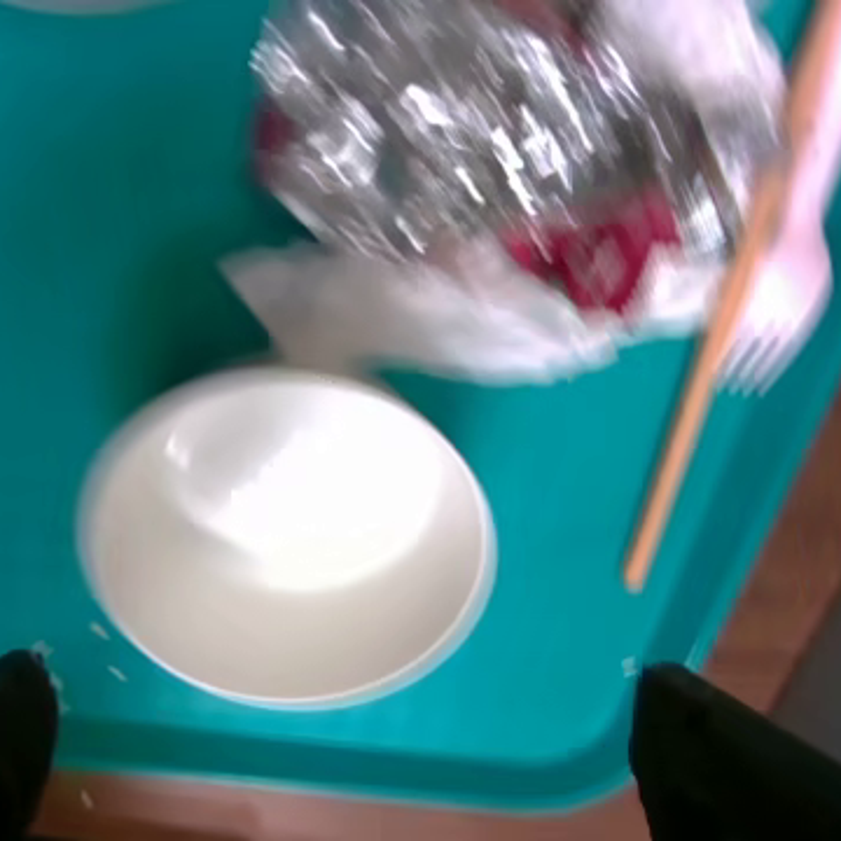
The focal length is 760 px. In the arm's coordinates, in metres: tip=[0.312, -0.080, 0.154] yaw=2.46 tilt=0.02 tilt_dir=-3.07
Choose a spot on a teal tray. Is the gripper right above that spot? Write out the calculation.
Teal tray: at (54, 197)
Where the gripper would land: (338, 331)
Offset right in the picture ≈ -0.085 m
Offset up in the picture ≈ 0.034 m
Picture right, in the arm's axes = (cos(yaw), sin(yaw)) = (cos(2.46), sin(2.46)) = (-0.777, 0.630)
Picture up, in the arm's axes = (-sin(yaw), cos(yaw)) = (-0.630, -0.777)
Move = offset right · picture right + offset up · picture up = -0.085 · (-0.777, 0.630) + 0.034 · (-0.630, -0.777) = (0.045, -0.080) m
Goal = tip + move = (0.312, -0.080) + (0.045, -0.080) = (0.357, -0.160) m
Distance to move = √(0.045² + (-0.080)²) = 0.092 m
Lined up (within 0.02 m)? 0.092 ≥ 0.02, so no
